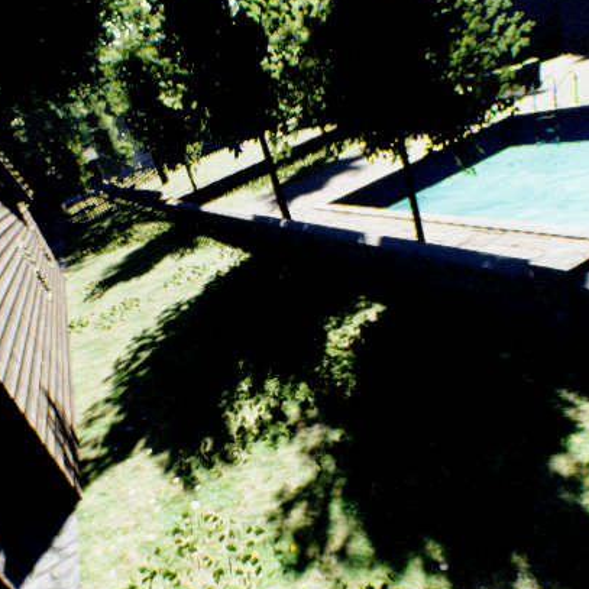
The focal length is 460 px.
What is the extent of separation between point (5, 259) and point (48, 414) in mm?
3978

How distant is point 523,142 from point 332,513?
54.1 feet

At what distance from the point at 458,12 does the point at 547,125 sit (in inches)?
460

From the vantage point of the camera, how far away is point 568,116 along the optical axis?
1571 cm

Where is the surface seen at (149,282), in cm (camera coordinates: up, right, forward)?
(33, -442, 1357)

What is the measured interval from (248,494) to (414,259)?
436cm

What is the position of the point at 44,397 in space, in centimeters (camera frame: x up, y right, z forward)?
(-146, -357, 608)

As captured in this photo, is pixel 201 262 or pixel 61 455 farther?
pixel 201 262

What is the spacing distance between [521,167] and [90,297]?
50.8 ft

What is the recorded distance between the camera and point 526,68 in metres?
19.8

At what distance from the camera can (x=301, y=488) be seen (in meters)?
4.71

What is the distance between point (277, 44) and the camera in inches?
261

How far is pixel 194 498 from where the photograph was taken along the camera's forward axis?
497 cm

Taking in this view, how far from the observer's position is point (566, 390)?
495 cm

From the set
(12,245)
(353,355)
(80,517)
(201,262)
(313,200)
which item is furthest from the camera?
(313,200)

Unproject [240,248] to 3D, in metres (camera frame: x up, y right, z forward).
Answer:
(1.33, -1.65, 13.70)

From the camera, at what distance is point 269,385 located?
662 centimetres

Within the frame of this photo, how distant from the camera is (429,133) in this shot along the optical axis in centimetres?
815

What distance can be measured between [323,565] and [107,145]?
264ft

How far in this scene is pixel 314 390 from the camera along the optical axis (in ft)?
20.4

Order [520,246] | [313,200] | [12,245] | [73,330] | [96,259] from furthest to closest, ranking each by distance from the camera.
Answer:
[96,259] → [313,200] → [73,330] → [12,245] → [520,246]

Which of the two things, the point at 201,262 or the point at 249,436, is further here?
the point at 201,262

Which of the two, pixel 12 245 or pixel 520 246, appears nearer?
pixel 520 246
